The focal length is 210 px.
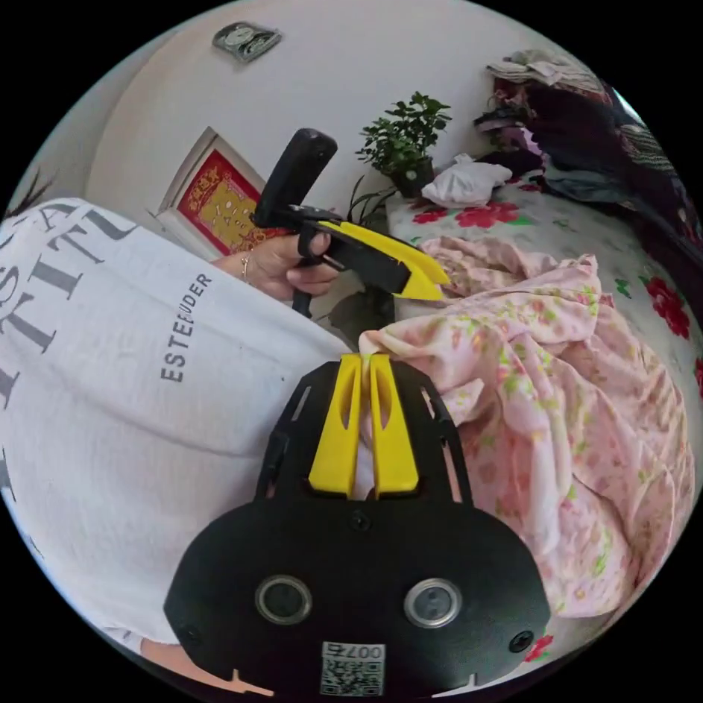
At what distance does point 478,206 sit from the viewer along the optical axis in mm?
576

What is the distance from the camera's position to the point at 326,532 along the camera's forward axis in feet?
0.13

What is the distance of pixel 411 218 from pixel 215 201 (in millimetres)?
1497

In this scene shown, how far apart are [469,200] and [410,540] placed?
2.960ft

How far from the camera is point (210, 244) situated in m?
1.44

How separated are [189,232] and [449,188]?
194.1cm

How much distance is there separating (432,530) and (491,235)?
695 millimetres

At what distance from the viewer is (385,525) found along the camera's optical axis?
0.136 ft

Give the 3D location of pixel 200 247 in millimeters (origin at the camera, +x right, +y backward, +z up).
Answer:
(-1312, -1424, 919)

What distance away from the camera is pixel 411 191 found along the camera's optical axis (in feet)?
2.52

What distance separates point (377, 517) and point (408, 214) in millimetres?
1027

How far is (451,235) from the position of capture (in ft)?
1.84

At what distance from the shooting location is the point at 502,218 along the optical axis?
48.4cm

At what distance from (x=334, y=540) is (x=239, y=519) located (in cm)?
2.7

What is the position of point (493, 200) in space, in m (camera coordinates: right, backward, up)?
(0.534, -0.558, 0.577)

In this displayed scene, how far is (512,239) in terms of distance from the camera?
1.369 ft

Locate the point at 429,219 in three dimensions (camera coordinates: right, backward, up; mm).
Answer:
(299, -684, 510)

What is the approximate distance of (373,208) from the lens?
108.0 cm
